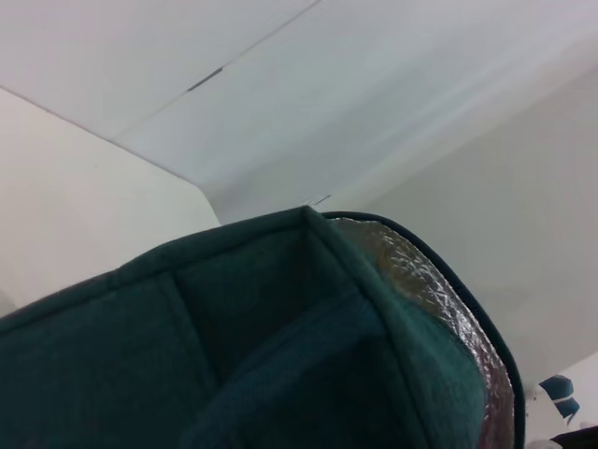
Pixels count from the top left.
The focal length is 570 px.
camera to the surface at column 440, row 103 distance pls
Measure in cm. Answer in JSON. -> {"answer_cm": 103}
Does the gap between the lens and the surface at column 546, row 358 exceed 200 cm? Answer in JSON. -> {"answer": false}
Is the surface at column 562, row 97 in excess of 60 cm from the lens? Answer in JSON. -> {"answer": true}
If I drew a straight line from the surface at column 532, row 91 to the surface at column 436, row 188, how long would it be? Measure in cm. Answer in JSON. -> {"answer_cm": 30}
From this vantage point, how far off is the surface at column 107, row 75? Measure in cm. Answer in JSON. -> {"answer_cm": 51}
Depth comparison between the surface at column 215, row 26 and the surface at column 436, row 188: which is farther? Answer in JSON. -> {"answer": "surface at column 436, row 188"}
